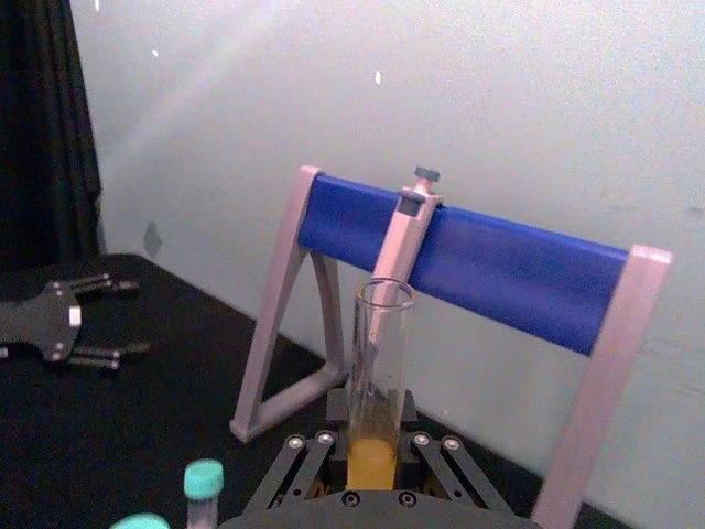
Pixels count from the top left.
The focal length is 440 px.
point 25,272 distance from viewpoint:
752 mm
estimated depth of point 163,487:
375 mm
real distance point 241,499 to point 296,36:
496 mm
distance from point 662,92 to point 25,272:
919 mm
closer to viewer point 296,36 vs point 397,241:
point 397,241
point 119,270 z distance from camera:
791 mm
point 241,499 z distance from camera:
374 mm
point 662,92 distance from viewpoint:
314 mm
